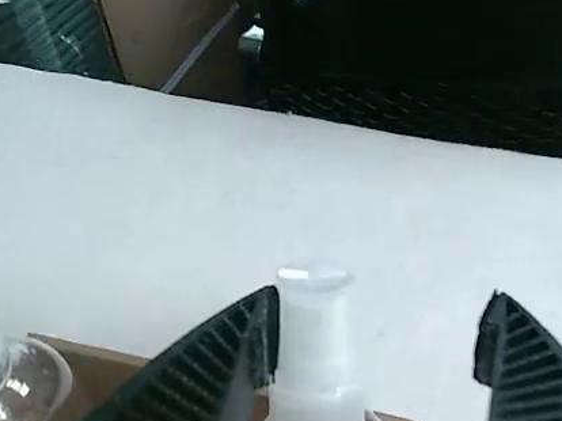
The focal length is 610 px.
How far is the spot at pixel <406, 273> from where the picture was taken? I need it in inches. 13
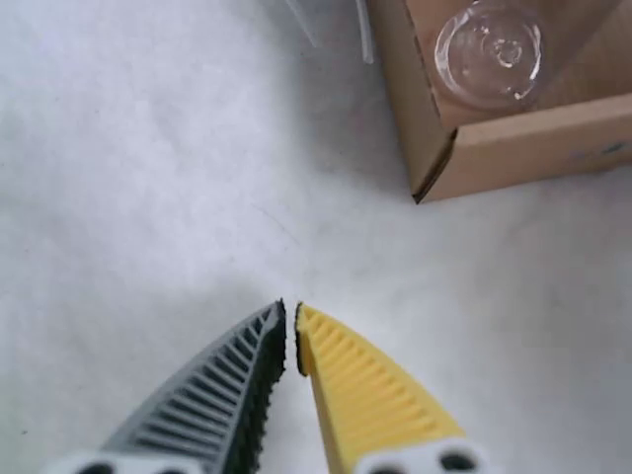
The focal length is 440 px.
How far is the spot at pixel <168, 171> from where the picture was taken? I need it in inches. 6
